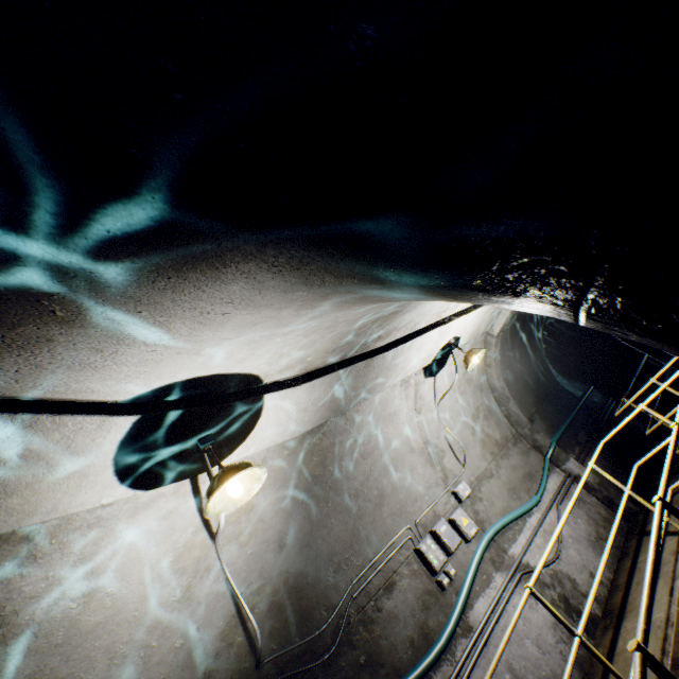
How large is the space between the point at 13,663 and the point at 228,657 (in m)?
1.68

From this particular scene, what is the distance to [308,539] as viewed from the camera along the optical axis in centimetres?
409

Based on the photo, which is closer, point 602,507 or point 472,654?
point 472,654

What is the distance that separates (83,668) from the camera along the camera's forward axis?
2377 millimetres

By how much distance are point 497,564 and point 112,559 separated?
5000 millimetres

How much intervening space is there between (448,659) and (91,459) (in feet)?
14.9

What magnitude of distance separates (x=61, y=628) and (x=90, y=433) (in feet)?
5.15

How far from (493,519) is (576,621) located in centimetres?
148

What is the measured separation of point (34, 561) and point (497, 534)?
5718 millimetres

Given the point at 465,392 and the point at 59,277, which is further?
the point at 465,392

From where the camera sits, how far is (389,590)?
4.34m

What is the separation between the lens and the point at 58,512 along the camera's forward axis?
2076 mm

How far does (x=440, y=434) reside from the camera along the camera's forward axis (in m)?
6.05

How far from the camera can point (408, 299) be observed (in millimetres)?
1467

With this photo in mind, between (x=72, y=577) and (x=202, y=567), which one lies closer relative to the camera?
(x=72, y=577)

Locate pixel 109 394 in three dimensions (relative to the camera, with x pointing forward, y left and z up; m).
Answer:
(1.93, 1.31, -0.31)

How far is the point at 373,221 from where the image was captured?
78 centimetres

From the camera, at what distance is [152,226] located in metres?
0.96

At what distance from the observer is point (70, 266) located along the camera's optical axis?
111cm

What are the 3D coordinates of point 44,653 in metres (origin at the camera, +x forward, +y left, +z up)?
(2.23, 1.94, -2.06)

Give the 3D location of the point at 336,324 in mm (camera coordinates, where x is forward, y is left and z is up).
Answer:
(2441, 19, 111)

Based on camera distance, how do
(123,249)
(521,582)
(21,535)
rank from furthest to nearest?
1. (521,582)
2. (21,535)
3. (123,249)

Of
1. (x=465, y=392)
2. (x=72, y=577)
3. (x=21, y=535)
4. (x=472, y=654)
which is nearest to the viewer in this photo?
(x=21, y=535)
